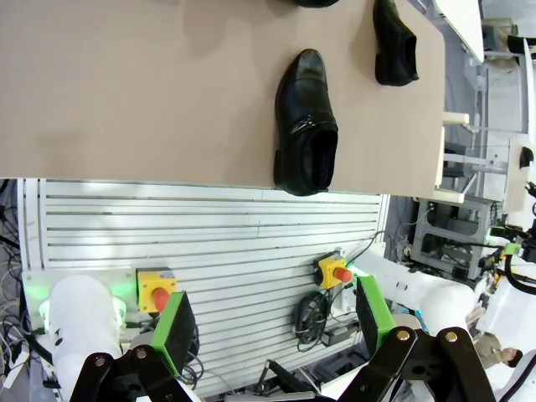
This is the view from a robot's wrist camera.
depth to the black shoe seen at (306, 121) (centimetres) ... 48.0
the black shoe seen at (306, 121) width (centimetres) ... 9.8
